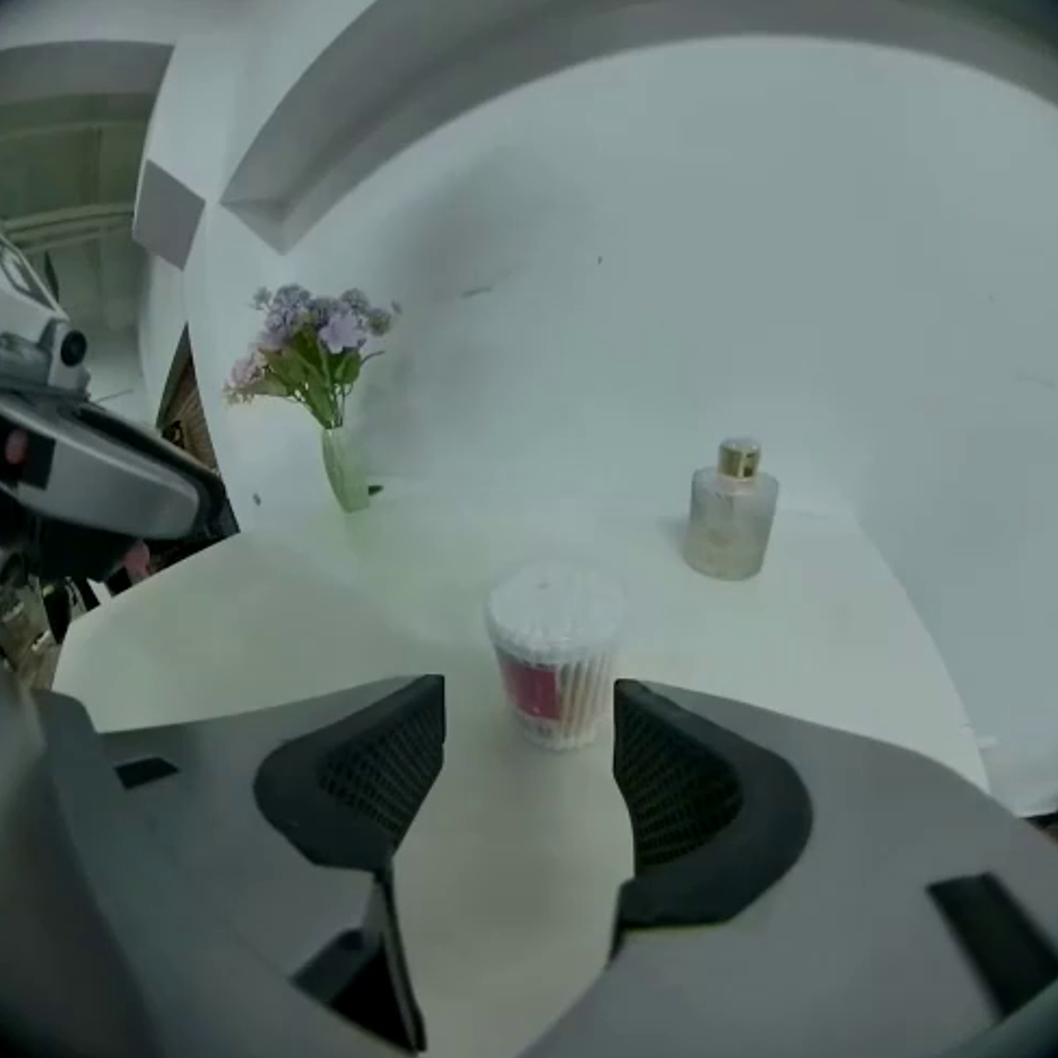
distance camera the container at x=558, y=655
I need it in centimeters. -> Around 10.7 cm.
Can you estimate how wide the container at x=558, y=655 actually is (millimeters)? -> Close to 44 mm.
